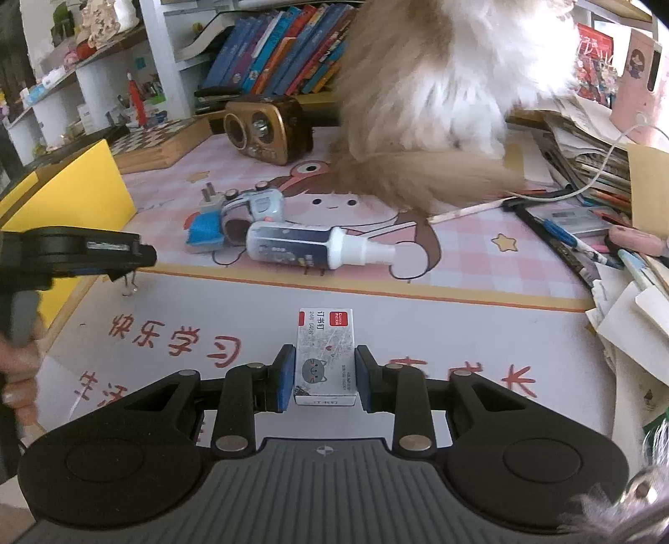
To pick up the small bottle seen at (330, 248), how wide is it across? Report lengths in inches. Side to side, the width of the small bottle seen at (330, 248) is about 1.2 inches.
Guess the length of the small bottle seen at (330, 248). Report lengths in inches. The estimate for the length of the small bottle seen at (330, 248) is 4.5 inches.
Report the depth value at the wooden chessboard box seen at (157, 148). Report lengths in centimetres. The distance between the lens and the wooden chessboard box seen at (157, 148) is 44.2 centimetres.
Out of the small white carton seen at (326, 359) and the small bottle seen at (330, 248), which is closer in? The nearer to the camera, of the small white carton seen at (326, 359) and the small bottle seen at (330, 248), is the small white carton.
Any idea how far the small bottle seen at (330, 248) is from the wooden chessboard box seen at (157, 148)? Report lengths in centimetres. The small bottle seen at (330, 248) and the wooden chessboard box seen at (157, 148) are 40.9 centimetres apart.
